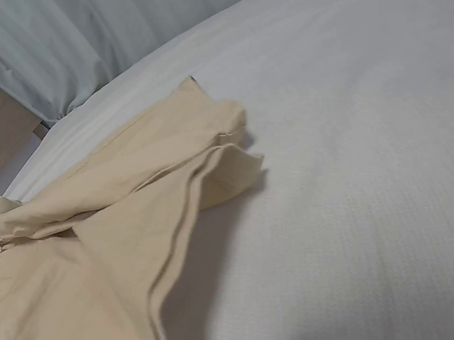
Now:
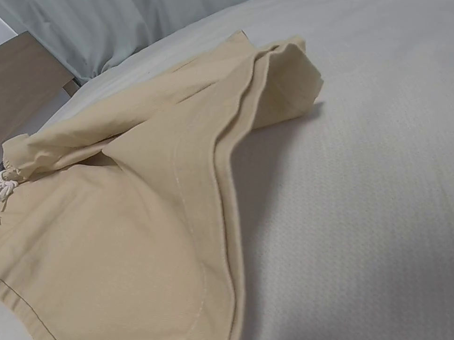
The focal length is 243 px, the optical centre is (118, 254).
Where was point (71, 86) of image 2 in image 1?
[40, 129]
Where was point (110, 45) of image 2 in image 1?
[72, 85]
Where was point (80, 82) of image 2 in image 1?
[47, 124]
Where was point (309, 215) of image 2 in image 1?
[251, 307]
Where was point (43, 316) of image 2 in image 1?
out of view
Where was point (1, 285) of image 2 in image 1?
out of view
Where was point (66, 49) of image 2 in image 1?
[31, 95]
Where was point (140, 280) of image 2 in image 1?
out of view
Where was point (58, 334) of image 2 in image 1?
out of view
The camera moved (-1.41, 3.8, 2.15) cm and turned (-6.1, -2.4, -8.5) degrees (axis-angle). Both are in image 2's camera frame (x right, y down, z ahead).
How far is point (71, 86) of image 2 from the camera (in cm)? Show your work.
Match in image 1: (40, 129)
Lens distortion: too large to triangulate
Estimated depth ≈ 120.7 cm
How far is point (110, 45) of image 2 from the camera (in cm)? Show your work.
Match in image 1: (72, 85)
Lens distortion: too large to triangulate
Estimated depth ≈ 97.7 cm
